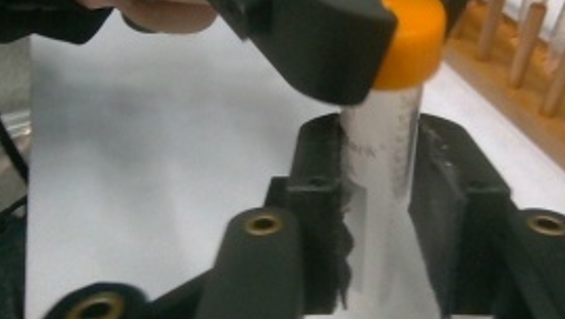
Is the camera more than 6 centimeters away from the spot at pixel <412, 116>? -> yes
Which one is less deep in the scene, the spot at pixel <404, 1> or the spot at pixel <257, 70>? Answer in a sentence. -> Pretty sure it's the spot at pixel <404, 1>.
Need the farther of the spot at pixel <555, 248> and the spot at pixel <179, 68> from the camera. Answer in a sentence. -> The spot at pixel <179, 68> is the farther one.
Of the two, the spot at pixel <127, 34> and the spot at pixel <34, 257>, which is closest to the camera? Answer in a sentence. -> The closer one is the spot at pixel <34, 257>.
